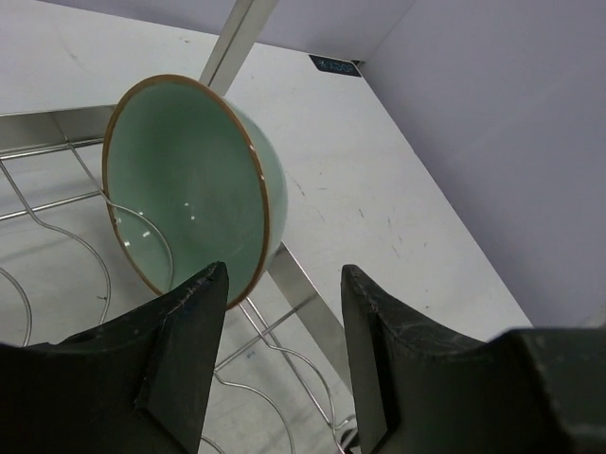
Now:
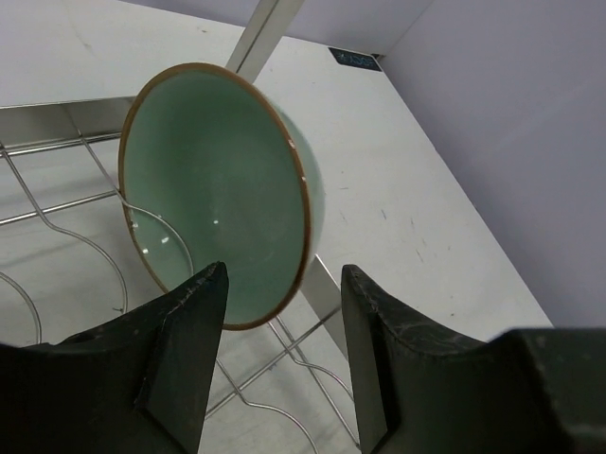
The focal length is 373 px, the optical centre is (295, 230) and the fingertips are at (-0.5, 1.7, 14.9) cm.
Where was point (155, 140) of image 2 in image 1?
[135, 144]
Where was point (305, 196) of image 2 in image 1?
[264, 193]
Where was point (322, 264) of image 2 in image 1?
[293, 258]
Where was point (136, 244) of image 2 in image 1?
[120, 239]
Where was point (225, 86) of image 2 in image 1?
[195, 96]
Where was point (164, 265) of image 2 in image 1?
[145, 257]
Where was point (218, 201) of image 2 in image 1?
[194, 200]
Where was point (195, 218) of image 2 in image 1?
[174, 215]
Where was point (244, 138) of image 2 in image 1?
[215, 140]
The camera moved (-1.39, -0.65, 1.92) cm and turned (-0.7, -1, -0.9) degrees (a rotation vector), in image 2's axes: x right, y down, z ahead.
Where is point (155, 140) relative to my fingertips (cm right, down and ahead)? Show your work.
Same point in image 1: (135, 144)
Lens distortion: small, but the point shifts too little to triangulate reliably
Estimated depth: about 19.0 cm
Right of the camera = (x - centre x) * depth / focal length = (155 - 295) * 19.0 / 373 = -7.1 cm
Down from the camera = (y - centre y) * depth / focal length = (140 - 230) * 19.0 / 373 = -4.6 cm
Offset = (right, down, depth) - fingertips = (-7.1, -4.6, 19.0) - (-0.5, 1.7, 14.9) = (-6.6, -6.3, 4.1) cm
Is that point where the fingertips would close? no
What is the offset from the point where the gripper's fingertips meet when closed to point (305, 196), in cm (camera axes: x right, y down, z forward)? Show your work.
Same point in image 1: (264, 193)
Lens distortion: small
Corrected for the turn = (264, 193) rotated by (0.7, 1, 0.9) degrees = (271, 188)
Shift in x = 271 - 305 = -34 px
Pixels from centre = 271 - 295 = -24 px
Depth = (focal length * move right - pixels from centre * move ahead) / shift = (373 * (-1.39) - (-24) * 1.92) / (-34) = (-518.47 - (-46.08)) / (-34) = -472.39 / (-34) = 13.9 cm
Right of the camera = (x - centre x) * depth / focal length = (305 - 295) * 13.9 / 373 = 0.4 cm
Down from the camera = (y - centre y) * depth / focal length = (196 - 230) * 13.9 / 373 = -1.3 cm
Offset = (right, down, depth) - fingertips = (0.4, -1.3, 13.9) - (-0.5, 1.7, 14.9) = (0.9, -3.0, -1.0) cm
Is that point where the fingertips would close? no
